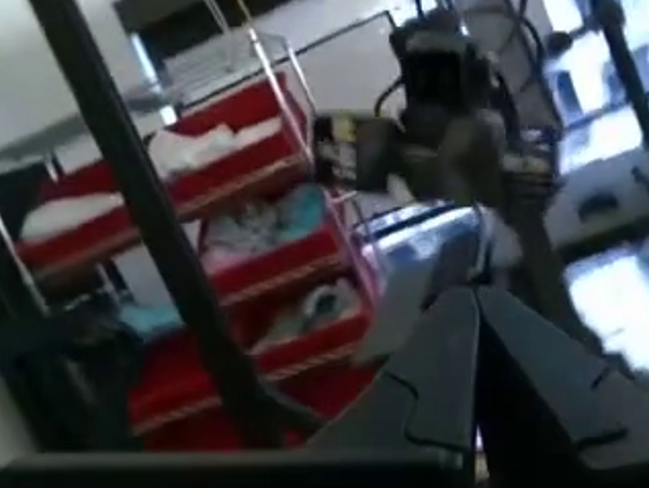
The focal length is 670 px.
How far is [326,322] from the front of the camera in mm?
2459

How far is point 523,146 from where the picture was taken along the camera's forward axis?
1.542ft

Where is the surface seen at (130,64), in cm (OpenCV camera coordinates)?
(-102.6, -96.4, 367.7)

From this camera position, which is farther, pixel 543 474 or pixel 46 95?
pixel 46 95

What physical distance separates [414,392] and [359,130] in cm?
42.6

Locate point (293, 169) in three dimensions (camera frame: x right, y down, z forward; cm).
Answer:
(-10.4, -27.6, 246.8)

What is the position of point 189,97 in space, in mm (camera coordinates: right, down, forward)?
(-567, -630, 2917)

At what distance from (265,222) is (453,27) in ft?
7.090

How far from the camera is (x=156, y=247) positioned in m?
0.729

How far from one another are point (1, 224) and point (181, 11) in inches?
63.31

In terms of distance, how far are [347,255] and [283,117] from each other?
1.824 ft

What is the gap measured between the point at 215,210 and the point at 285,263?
0.346 m

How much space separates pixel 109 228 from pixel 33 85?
1.190 metres

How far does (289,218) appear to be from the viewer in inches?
101.41

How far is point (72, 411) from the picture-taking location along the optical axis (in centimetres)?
279.5

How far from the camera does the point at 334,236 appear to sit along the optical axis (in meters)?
2.428

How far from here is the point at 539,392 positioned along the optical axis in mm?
68

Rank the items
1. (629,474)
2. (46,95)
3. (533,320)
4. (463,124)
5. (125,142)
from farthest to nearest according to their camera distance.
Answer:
(46,95) → (125,142) → (463,124) → (533,320) → (629,474)

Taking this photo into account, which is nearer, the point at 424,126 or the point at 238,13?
the point at 424,126

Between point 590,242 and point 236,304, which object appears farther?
point 236,304

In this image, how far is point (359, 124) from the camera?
48.5 cm

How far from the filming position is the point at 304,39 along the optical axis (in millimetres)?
3274

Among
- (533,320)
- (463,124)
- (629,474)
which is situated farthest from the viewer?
(463,124)
